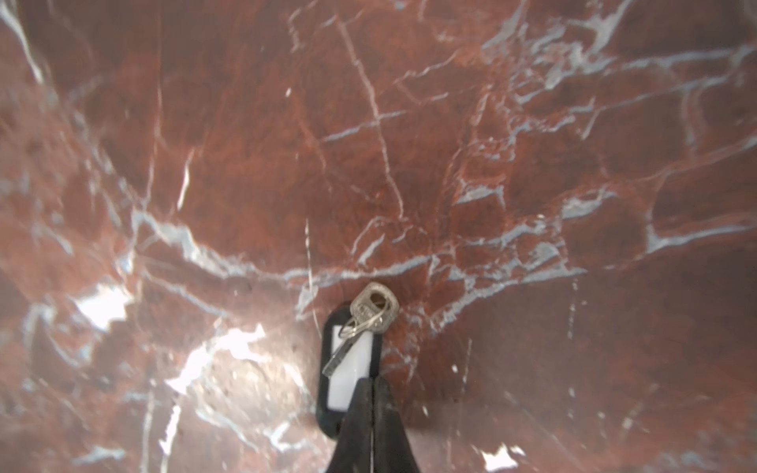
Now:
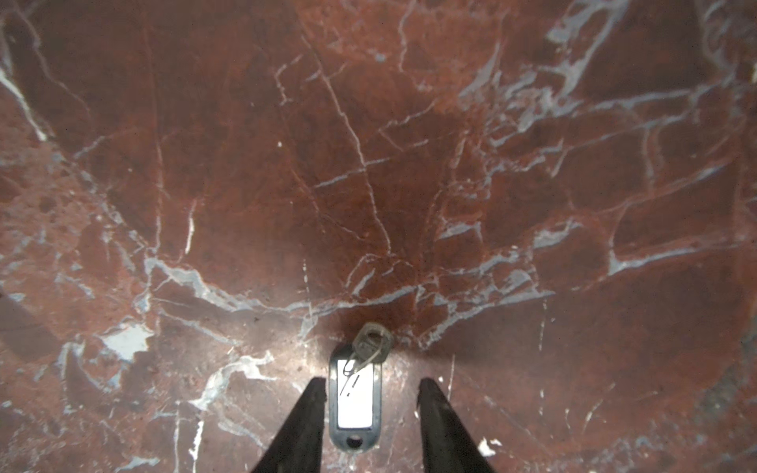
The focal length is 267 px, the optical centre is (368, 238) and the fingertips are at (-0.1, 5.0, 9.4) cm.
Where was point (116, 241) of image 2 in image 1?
[103, 191]
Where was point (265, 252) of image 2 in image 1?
[264, 210]
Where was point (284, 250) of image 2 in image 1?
[286, 208]
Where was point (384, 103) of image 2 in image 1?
[402, 52]
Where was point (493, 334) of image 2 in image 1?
[516, 316]
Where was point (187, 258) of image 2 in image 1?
[178, 213]
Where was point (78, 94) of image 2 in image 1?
[80, 31]
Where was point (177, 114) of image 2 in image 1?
[182, 56]
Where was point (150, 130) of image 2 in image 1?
[152, 72]
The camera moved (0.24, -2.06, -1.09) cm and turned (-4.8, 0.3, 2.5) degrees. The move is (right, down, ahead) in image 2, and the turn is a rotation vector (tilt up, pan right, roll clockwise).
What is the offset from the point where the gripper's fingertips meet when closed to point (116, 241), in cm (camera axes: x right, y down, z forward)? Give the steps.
In image 1: (103, 191)
Lens distortion: small
Corrected for the turn = (103, 191) rotated by (4.8, -0.3, -2.5) degrees = (93, 179)
Disparity in y = 179 − 241 = -62 px
Pixels from centre = 179 − 238 = -59 px
Depth = (focal length × move down − pixels from centre × move ahead) / disparity = (267 × (-2.06) − (-59) × (-1.09)) / (-62) = (-550.02 − 64.31) / (-62) = -614.33 / (-62) = 9.9 cm
Right of the camera = (x − centre x) × depth / focal length = (116 − 368) × 9.9 / 267 = -9.3 cm
Down from the camera = (y − centre y) × depth / focal length = (241 − 238) × 9.9 / 267 = 0.1 cm
From the fingertips = (right, down, depth) − fingertips = (-9.3, 0.1, 9.9) − (-0.1, 5.0, 9.4) = (-9.2, -4.9, 0.5) cm
Would closing now pinch that exact spot? no
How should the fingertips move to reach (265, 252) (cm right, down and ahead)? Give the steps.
In image 1: (264, 210)
Lens distortion: small
Corrected for the turn = (264, 210) rotated by (4.8, -0.3, -2.5) degrees = (260, 192)
Disparity in y = 192 − 252 = -60 px
Pixels from centre = 192 − 238 = -46 px
Depth = (focal length × move down − pixels from centre × move ahead) / disparity = (267 × (-2.06) − (-46) × (-1.09)) / (-60) = (-550.02 − 50.14) / (-60) = -600.16 / (-60) = 10.0 cm
Right of the camera = (x − centre x) × depth / focal length = (265 − 368) × 10.0 / 267 = -3.9 cm
Down from the camera = (y − centre y) × depth / focal length = (252 − 238) × 10.0 / 267 = 0.5 cm
From the fingertips = (right, down, depth) − fingertips = (-3.9, 0.5, 10.0) − (-0.1, 5.0, 9.4) = (-3.8, -4.5, 0.6) cm
Would closing now pinch that exact spot? no
